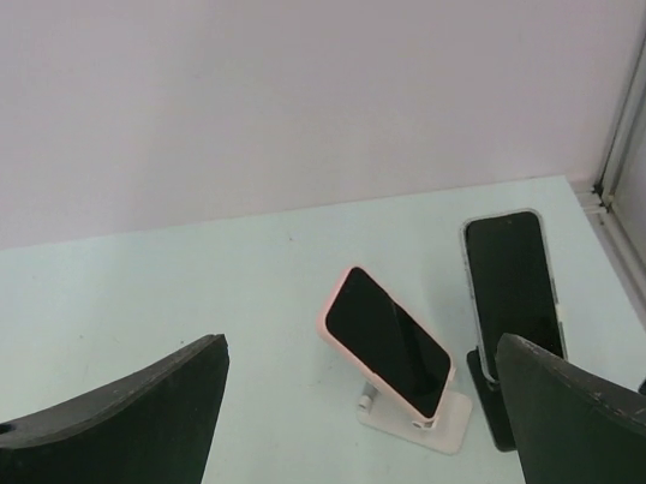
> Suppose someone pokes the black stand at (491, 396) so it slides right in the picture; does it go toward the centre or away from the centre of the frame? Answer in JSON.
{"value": "away from the centre"}
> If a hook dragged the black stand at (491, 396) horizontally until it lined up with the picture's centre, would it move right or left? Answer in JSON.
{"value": "left"}
